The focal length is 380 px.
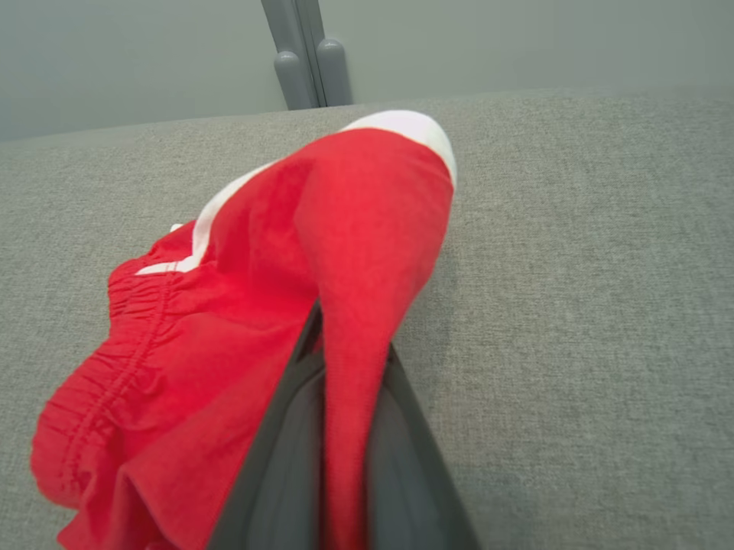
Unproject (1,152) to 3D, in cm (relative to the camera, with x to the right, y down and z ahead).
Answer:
(-29.7, -10.1, 27.0)

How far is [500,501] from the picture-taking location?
0.140m

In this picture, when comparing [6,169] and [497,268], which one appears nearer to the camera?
[497,268]

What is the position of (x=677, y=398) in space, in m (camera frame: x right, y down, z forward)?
(0.120, 0.048, 0.154)

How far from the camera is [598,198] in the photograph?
201 mm

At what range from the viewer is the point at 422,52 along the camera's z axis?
0.507 metres

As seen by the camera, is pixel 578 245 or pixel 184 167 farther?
pixel 184 167

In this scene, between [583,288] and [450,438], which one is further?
[583,288]

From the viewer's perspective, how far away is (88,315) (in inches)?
7.18

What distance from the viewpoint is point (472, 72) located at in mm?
534

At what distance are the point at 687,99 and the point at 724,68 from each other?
431 millimetres

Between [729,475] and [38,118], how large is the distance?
2.880 ft

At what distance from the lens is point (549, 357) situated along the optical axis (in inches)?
6.45

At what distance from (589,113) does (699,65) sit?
0.453m

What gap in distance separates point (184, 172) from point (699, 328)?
28.0 centimetres

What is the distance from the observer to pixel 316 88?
0.548 m

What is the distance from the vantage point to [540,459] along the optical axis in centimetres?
14.6
